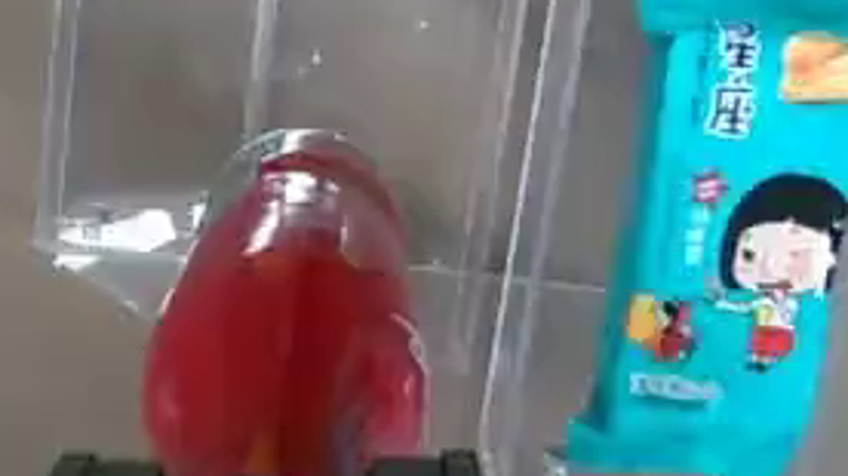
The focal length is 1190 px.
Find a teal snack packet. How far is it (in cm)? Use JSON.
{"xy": [769, 75], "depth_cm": 25.6}
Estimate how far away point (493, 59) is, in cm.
44.2
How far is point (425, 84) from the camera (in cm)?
44.3
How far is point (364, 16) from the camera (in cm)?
43.8
